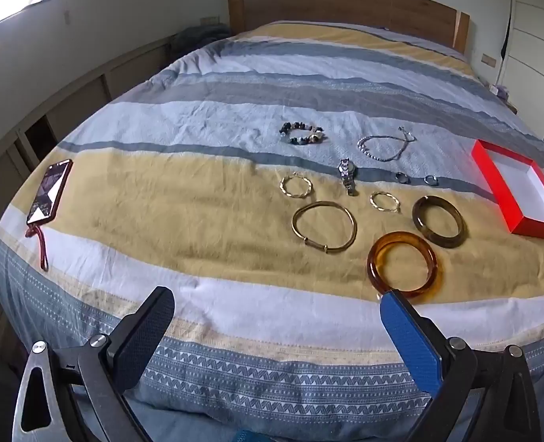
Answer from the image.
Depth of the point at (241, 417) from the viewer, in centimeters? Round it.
about 14 cm
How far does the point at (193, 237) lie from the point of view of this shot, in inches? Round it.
about 10 in
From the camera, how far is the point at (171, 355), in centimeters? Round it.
about 16 cm
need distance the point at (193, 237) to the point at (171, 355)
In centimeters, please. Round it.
about 12 cm
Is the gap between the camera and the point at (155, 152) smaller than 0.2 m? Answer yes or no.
no
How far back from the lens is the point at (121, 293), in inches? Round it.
about 8 in
